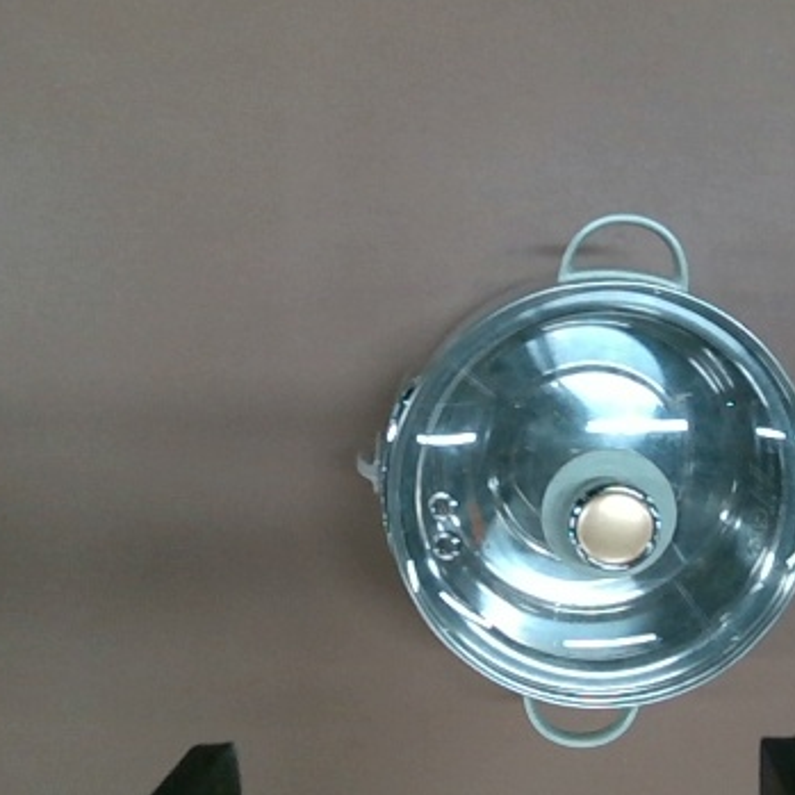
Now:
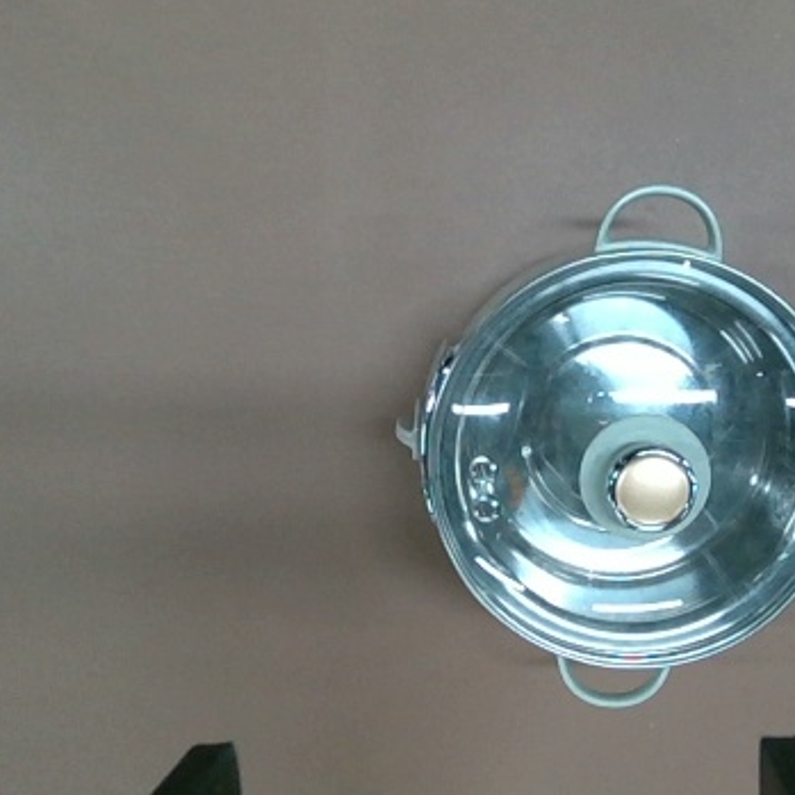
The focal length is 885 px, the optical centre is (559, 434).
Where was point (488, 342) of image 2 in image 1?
[449, 374]
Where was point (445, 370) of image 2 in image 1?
[405, 402]
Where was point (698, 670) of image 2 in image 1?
[668, 708]
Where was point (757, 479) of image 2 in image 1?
[727, 514]
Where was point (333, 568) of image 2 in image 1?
[298, 601]
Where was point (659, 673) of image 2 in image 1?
[628, 712]
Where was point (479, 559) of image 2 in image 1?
[443, 594]
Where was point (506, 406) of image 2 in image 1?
[472, 436]
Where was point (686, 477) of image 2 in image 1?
[650, 514]
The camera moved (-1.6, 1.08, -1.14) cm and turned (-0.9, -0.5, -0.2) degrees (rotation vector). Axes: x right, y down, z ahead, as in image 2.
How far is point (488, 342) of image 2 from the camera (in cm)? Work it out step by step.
Match in image 1: (449, 374)
Lens distortion: small
Corrected for the turn = (449, 374) rotated by (0.9, 0.5, 0.2) degrees = (457, 360)
Parallax in x = 457 - 488 = -31 px
Pixels from centre = 457 - 559 = -102 px
Depth = (focal length * move right - pixels from centre * move ahead) / parallax = (885 * (-1.6) - (-102) * (-1.14)) / (-31) = (-1416 - 116.28) / (-31) = -1532.28 / (-31) = 49.4 cm
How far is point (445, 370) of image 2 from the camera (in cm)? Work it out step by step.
Match in image 1: (405, 402)
Lens distortion: small
Corrected for the turn = (405, 402) rotated by (0.9, 0.5, 0.2) degrees = (413, 388)
Parallax in x = 413 - 445 = -32 px
Pixels from centre = 413 - 559 = -146 px
Depth = (focal length * move right - pixels from centre * move ahead) / parallax = (885 * (-1.6) - (-146) * (-1.14)) / (-32) = (-1416 - 166.44) / (-32) = -1582.44 / (-32) = 49.5 cm
